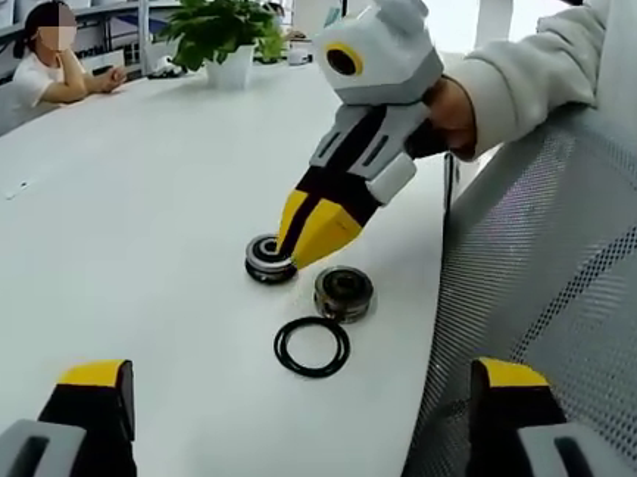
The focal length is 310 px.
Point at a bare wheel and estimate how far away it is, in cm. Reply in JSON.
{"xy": [343, 292], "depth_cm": 21.5}
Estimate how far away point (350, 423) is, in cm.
15.3
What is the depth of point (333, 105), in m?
0.702
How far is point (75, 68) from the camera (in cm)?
80.3
